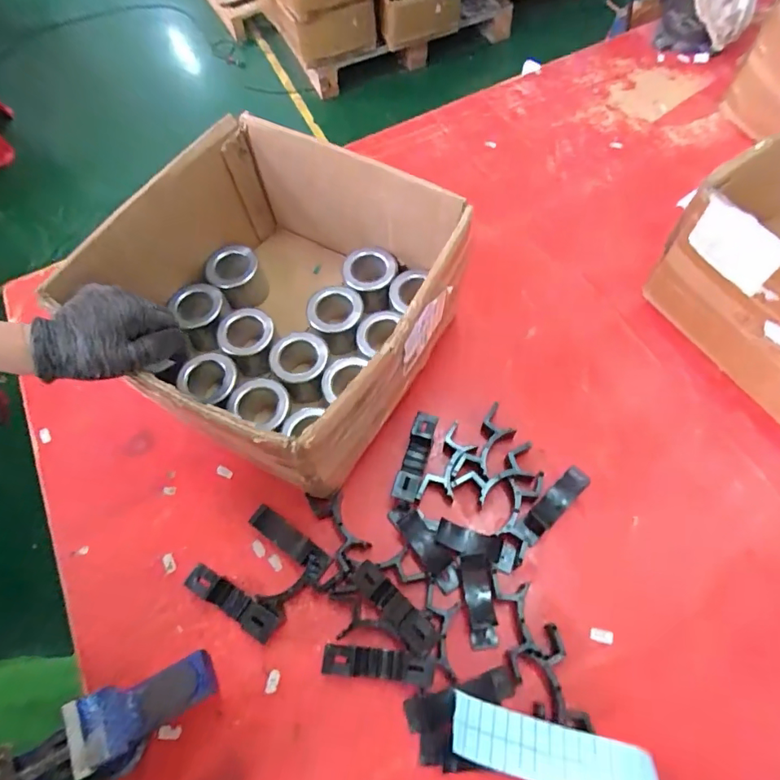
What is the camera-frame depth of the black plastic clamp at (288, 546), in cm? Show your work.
Edges: (257, 508), (325, 572)
Physical size across the view ≈ 9.8 cm
Size in the image = sqrt((325 - 257)^2 + (572 - 508)^2) = 93 px
Focal length ≈ 490 px
Distance = focal length * physical size / size in the image = 490 * 9.8 / 93 = 51.6 cm
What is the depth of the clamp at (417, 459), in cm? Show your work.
Edges: (430, 414), (401, 507)
Physical size across the view ≈ 10.9 cm
Size in the image = sqrt((430 - 401)^2 + (507 - 414)^2) = 97 px
Distance = focal length * physical size / size in the image = 490 * 10.9 / 97 = 55.1 cm
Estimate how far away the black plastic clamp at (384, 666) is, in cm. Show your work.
Edges: (322, 657), (434, 672)
Physical size across the view ≈ 10.5 cm
Size in the image = sqrt((434 - 322)^2 + (672 - 657)^2) = 113 px
Distance = focal length * physical size / size in the image = 490 * 10.5 / 113 = 45.5 cm
